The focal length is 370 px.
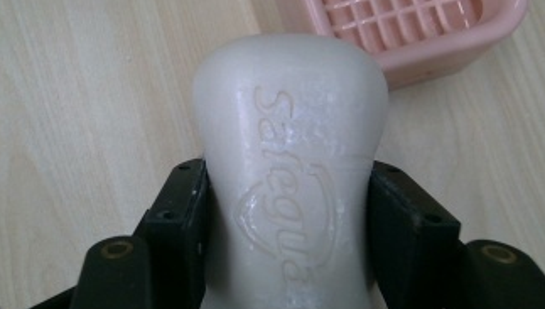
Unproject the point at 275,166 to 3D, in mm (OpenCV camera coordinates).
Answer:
(1, 2, 73)

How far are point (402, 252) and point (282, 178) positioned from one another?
0.087ft

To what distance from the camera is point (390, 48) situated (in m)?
0.148

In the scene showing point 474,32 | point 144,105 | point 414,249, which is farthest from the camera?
point 144,105

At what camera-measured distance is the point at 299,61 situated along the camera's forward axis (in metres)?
0.077

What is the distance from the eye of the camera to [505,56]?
178mm

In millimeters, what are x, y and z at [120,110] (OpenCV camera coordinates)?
(-68, -20, 160)

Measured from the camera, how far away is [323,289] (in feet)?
0.228

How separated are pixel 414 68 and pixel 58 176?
0.154 m

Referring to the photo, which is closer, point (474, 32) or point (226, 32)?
point (474, 32)

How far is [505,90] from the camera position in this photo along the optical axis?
17.6cm

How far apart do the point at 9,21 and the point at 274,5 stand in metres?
0.123

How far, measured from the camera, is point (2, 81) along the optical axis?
0.158 metres

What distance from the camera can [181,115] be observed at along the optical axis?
0.162 metres

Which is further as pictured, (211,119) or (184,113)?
(184,113)

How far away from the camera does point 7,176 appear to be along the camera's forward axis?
0.153m

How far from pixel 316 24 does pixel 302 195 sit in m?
0.086
